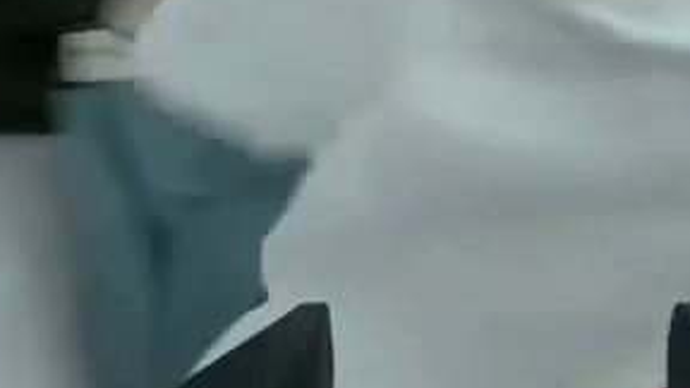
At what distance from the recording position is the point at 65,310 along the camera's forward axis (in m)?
0.492

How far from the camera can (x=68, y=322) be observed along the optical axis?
0.488m

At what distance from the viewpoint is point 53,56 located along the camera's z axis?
1.831ft

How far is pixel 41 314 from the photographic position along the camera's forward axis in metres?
0.486

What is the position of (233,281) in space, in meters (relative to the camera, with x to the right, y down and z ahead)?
(-0.063, 0.051, 0.457)

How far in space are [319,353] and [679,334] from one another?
0.047m

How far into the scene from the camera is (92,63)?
577mm

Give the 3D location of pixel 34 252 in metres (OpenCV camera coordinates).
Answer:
(-0.194, 0.037, 0.511)

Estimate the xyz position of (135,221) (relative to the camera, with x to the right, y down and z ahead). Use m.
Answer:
(-0.125, 0.017, 0.484)

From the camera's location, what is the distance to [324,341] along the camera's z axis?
9.6 cm

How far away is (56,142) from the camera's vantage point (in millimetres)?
569

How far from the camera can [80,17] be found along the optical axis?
0.532 metres

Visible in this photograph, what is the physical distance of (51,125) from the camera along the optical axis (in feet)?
1.879
